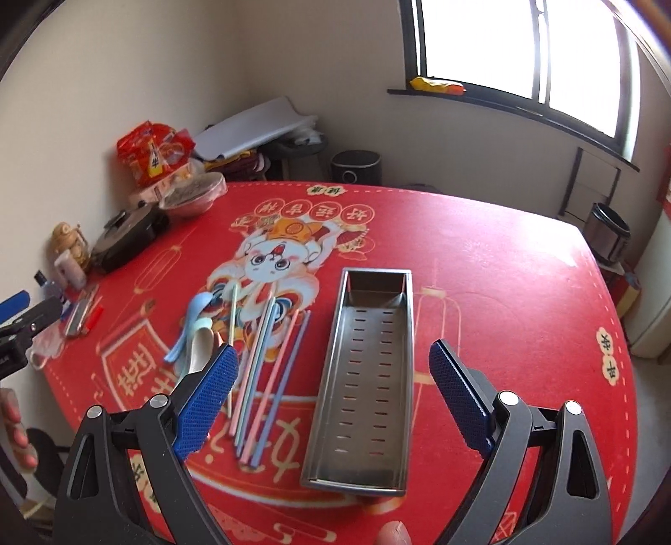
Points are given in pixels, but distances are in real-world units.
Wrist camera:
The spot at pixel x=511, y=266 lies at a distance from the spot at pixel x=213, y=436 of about 53.5 cm.
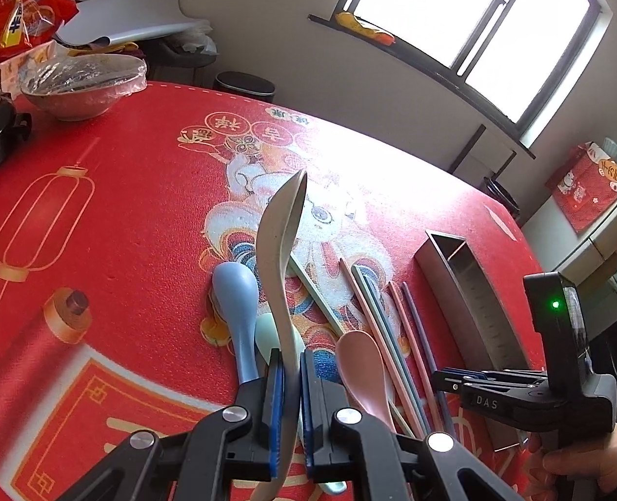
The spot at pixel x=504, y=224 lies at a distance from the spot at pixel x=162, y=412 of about 83.0 cm.
